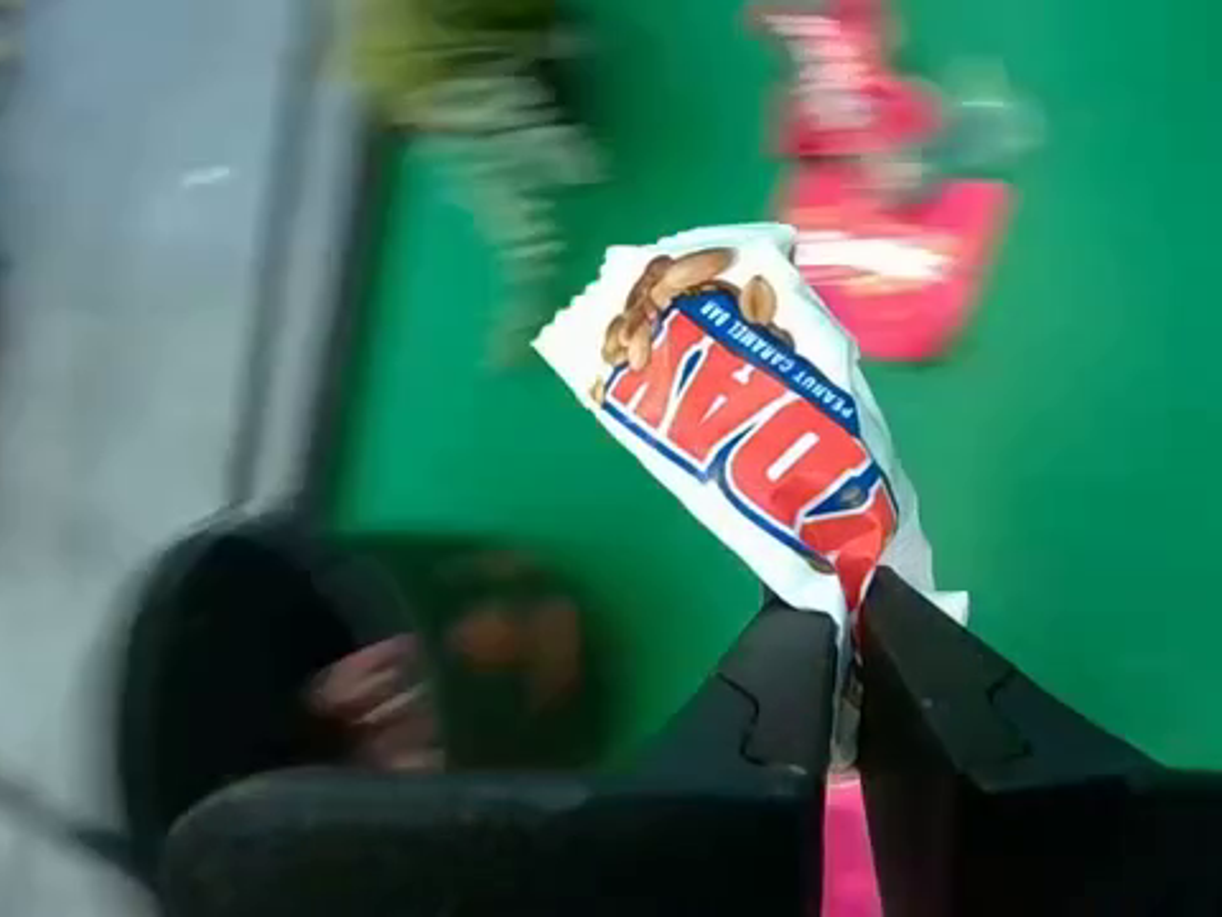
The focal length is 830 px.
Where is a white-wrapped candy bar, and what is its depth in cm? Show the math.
Location: (698, 347)
Edge pixels: (695, 516), (858, 369)
Size in pixels = √((858 - 695)² + (516 - 369)²) = 219 px
Real size ≈ 2.8 cm
Depth = focal length × real size / size in pixels = 830 × 2.8 / 219 = 10.6 cm
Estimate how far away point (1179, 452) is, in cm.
28.8
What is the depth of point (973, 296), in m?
0.319
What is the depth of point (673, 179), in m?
0.376
